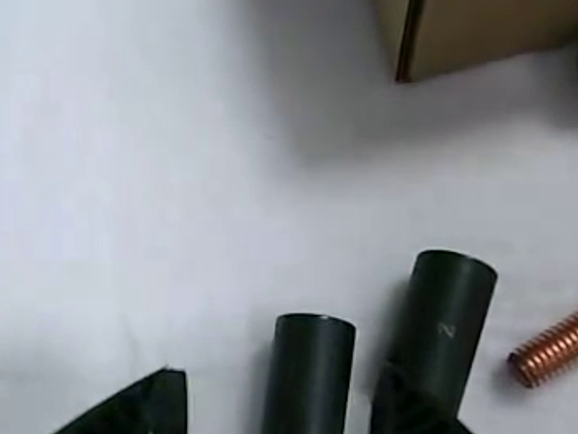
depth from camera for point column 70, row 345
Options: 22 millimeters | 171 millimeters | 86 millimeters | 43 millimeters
171 millimeters
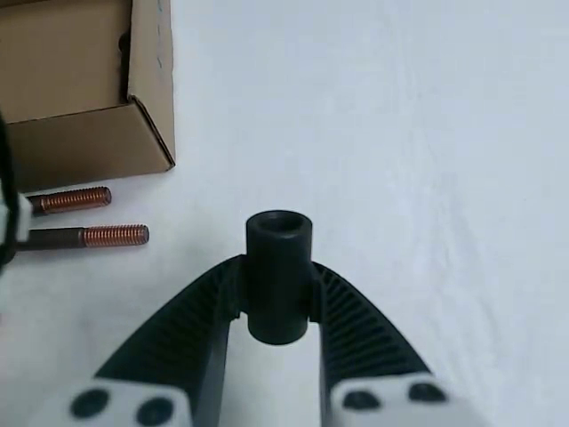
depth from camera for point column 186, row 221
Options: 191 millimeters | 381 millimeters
191 millimeters
